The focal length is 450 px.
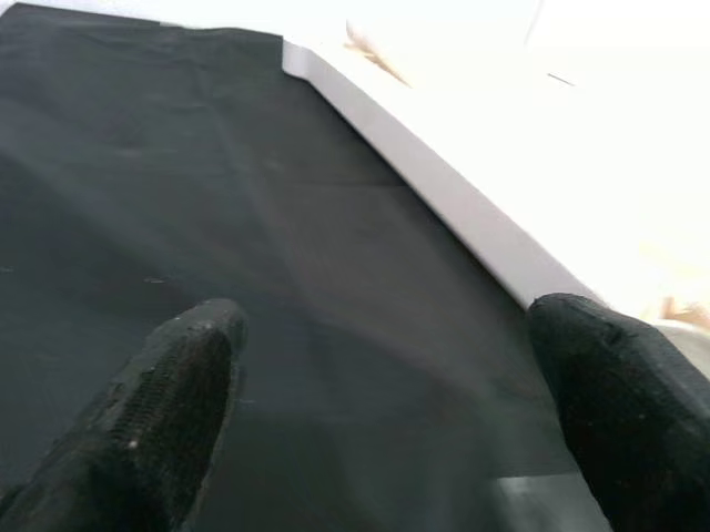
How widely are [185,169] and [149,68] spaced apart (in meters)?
0.176

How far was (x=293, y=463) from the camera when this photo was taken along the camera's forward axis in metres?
0.140

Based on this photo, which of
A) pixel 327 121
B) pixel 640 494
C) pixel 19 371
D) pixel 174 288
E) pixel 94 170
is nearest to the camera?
pixel 640 494

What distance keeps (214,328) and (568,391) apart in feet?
0.219

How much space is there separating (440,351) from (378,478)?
0.062 meters

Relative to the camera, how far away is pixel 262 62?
1.465 ft

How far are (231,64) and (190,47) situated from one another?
0.181 feet

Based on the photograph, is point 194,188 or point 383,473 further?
point 194,188

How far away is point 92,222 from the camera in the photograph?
0.210 m

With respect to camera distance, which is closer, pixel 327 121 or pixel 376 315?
pixel 376 315

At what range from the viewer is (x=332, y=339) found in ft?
0.608

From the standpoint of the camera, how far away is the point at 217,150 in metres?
0.293

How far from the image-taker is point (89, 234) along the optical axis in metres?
0.203

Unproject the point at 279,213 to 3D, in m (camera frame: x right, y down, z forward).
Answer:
(-0.044, -0.029, 0.249)

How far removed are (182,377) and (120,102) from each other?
316mm

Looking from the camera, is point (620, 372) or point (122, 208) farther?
point (122, 208)

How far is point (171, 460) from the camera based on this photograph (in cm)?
6.7

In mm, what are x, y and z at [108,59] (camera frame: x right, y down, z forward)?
(-210, -173, 378)

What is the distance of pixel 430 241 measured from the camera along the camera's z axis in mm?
253

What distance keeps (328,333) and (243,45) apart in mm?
407

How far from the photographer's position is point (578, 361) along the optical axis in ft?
0.267

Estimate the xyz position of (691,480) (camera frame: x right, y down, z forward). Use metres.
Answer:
(0.043, 0.028, 0.058)

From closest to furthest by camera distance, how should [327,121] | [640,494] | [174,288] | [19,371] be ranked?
1. [640,494]
2. [19,371]
3. [174,288]
4. [327,121]
